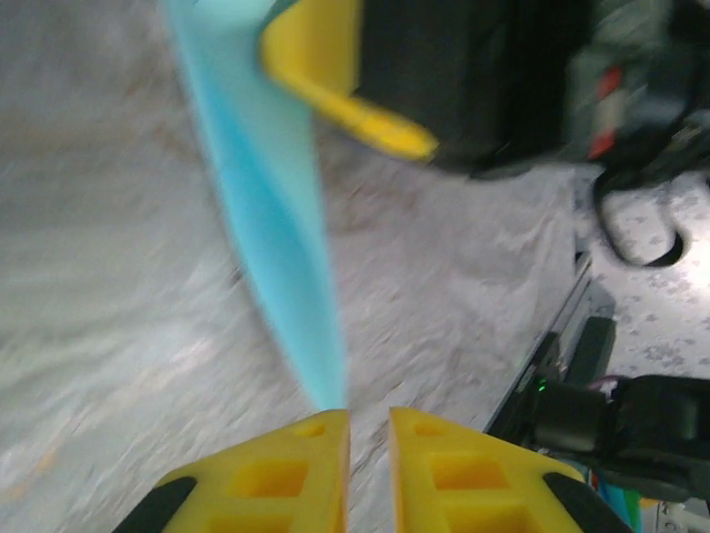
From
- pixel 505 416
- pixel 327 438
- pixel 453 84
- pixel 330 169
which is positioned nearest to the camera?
pixel 327 438

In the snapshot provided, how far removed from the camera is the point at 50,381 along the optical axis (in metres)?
0.101

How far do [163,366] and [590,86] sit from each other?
0.136 meters

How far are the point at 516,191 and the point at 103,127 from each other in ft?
1.027

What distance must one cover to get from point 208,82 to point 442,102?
0.225ft

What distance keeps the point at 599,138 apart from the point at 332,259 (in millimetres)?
104

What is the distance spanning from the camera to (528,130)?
0.123 metres

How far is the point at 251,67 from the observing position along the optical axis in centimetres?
13.9

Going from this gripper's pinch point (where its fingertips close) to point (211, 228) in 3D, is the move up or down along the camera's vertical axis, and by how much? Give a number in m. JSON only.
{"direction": "up", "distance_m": 0.047}

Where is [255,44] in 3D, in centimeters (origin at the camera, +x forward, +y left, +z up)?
(13.9, 3.4, 7.1)

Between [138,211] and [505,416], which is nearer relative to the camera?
[138,211]

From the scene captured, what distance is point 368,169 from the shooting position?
19.4 centimetres

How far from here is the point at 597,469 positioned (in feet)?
1.127

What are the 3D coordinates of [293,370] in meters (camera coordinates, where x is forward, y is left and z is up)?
(0.166, 0.026, -0.039)

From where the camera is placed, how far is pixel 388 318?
21.5 centimetres

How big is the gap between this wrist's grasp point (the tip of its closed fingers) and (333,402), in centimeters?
9.6

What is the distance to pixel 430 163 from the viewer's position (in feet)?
0.516

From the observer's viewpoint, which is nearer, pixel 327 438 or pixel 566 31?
pixel 327 438

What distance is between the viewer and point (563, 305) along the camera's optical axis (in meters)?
0.510

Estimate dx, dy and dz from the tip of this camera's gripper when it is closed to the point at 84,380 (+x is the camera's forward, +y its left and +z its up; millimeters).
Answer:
(15, 70, 7)

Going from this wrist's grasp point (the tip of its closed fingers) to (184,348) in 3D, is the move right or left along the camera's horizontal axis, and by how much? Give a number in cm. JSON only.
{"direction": "left", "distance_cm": 5.4}

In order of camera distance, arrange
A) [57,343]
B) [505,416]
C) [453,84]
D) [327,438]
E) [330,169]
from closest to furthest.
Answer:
[327,438], [57,343], [453,84], [330,169], [505,416]

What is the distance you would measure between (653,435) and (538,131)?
0.992 feet

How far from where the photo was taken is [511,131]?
0.131 metres

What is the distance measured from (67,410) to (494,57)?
14.8 centimetres

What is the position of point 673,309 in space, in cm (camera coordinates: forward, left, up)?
(59.2, -43.1, -5.8)
